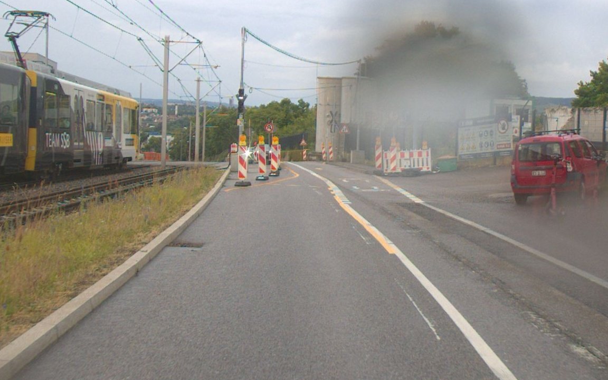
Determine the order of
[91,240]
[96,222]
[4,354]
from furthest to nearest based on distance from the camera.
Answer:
[96,222] > [91,240] > [4,354]

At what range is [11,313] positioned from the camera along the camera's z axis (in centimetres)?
701

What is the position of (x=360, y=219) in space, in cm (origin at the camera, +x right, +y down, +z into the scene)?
(116, 58, 1765)

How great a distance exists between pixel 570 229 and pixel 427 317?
8.37 metres

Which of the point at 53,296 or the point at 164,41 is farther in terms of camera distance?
the point at 164,41

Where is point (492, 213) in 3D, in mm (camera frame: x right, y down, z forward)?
(4211, 497, 18895)

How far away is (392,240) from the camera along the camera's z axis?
13854 millimetres

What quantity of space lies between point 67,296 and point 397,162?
29.9m

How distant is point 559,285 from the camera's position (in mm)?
9537

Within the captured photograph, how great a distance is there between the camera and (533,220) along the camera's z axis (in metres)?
17.3

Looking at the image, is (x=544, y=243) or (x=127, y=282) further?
(x=544, y=243)

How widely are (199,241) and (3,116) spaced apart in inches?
543

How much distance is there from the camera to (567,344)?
22.1 feet

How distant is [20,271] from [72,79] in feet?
84.5

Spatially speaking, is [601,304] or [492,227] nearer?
[601,304]

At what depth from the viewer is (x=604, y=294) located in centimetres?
888

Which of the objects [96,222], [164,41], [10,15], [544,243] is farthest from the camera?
[164,41]

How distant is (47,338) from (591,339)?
4.27 m

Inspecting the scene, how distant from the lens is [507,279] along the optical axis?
394 inches

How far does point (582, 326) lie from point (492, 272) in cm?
310

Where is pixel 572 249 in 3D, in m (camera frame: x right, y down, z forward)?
(3.95, 0.84, 12.42)

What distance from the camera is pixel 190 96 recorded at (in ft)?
258

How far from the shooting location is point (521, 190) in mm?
20625
